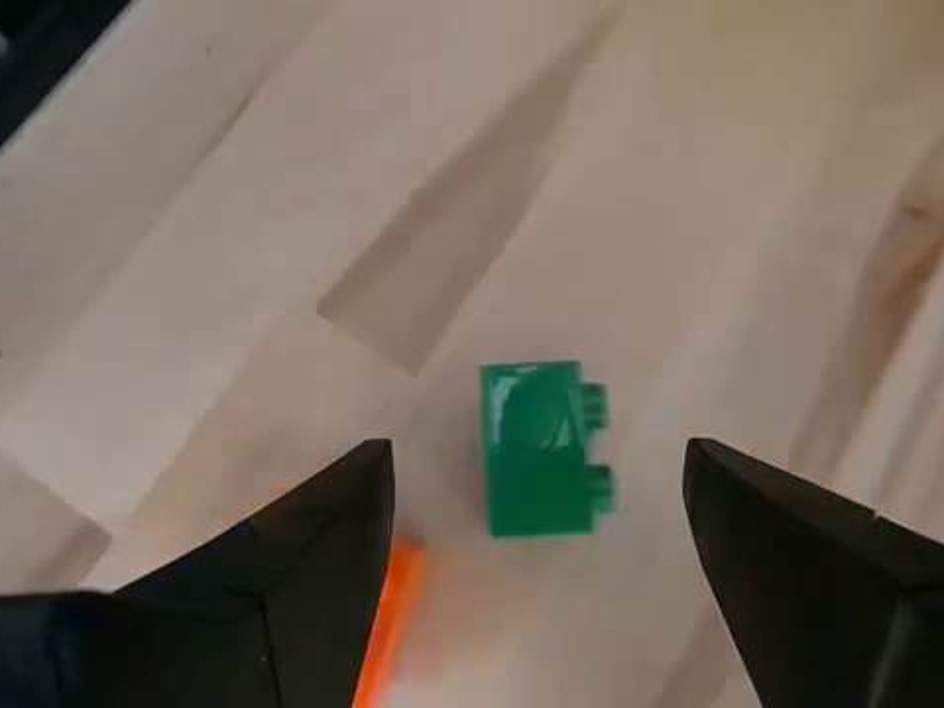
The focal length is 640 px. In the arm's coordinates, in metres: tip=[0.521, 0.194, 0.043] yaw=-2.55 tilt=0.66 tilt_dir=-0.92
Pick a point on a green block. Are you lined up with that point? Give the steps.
Green block: at (545, 451)
Spot straight below the gripper: (546, 473)
Error right in the picture: about -0.001 m
Error up in the picture: about 0.004 m
Picture right, in the arm's axes = (cos(yaw), sin(yaw)) = (cos(-2.55), sin(-2.55)) = (-0.830, -0.558)
Picture up, in the arm's axes = (-sin(yaw), cos(yaw)) = (0.558, -0.830)
Move = error right * picture right + error up * picture up = -0.001 * (-0.830, -0.558) + 0.004 * (0.558, -0.830) = (0.003, -0.003) m
New position = tip + move = (0.521, 0.194) + (0.003, -0.003) = (0.524, 0.191) m
Distance to move = sqrt(0.003^2 + (-0.003)^2) = 0.004 m
Lined up (within 0.02 m)? 0.004 < 0.02, so yes
